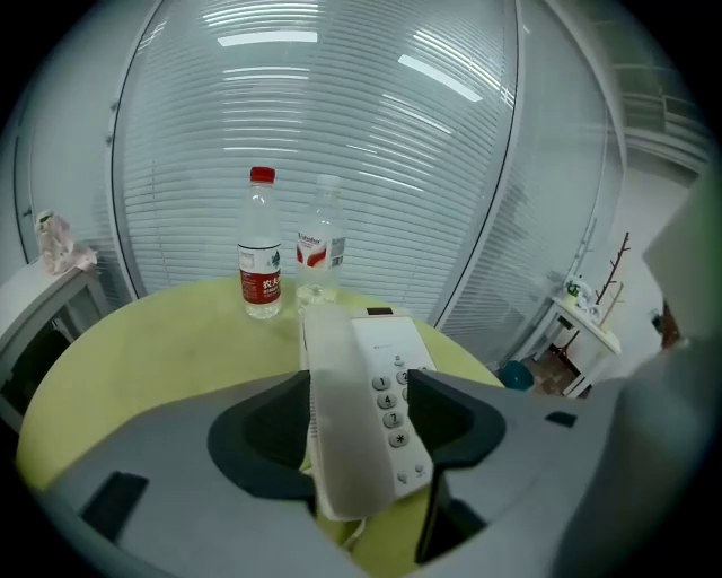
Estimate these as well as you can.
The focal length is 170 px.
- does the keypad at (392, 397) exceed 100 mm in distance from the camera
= yes
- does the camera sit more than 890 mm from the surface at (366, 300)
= no
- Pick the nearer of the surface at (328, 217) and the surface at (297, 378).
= surface at (297, 378)
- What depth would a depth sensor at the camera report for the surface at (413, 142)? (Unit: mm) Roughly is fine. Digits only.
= 327
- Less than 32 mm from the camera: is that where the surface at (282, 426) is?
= no
